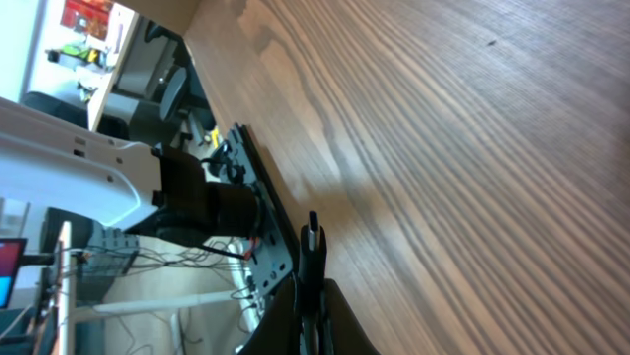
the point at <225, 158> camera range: 0.455 m
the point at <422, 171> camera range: 0.276 m
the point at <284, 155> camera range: 0.412 m
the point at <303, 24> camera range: 0.422 m
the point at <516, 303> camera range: 0.215 m
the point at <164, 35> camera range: 1.597 m
